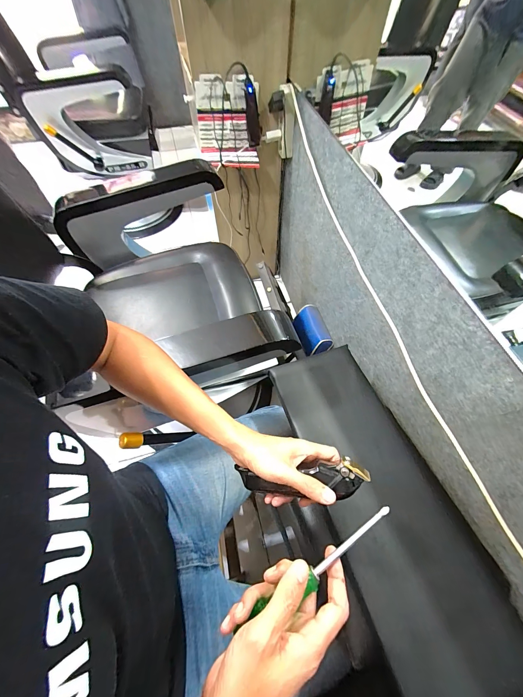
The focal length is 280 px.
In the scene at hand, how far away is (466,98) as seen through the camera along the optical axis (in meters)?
1.52

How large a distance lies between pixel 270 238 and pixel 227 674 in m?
1.41

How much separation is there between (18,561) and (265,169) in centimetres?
116.3

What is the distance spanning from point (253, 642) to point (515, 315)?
40.79 inches

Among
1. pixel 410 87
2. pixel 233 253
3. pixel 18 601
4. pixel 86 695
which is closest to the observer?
pixel 18 601

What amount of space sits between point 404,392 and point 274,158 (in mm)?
903

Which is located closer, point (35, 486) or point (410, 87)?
point (35, 486)

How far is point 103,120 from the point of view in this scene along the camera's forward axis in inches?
49.06

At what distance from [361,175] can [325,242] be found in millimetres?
273

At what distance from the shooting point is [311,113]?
80.9 centimetres

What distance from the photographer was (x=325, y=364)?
0.66m

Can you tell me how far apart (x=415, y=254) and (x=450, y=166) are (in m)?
2.01

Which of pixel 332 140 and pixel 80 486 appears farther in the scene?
pixel 332 140

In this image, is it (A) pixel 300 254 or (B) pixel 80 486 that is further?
(A) pixel 300 254

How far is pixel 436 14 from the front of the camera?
125.9cm

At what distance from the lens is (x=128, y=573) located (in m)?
0.29

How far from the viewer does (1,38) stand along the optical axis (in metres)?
1.13

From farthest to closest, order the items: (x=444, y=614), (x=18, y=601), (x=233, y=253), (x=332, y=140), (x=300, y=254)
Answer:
(x=300, y=254), (x=233, y=253), (x=332, y=140), (x=444, y=614), (x=18, y=601)

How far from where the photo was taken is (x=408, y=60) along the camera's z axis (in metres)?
1.30

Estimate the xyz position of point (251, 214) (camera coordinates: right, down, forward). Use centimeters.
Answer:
(-4.4, -60.3, 123.3)

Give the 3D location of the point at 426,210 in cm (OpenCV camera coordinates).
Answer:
(58.6, -49.0, 97.2)

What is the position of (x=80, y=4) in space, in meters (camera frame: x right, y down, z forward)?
(-1.062, -2.032, 1.599)

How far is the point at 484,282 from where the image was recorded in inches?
32.68
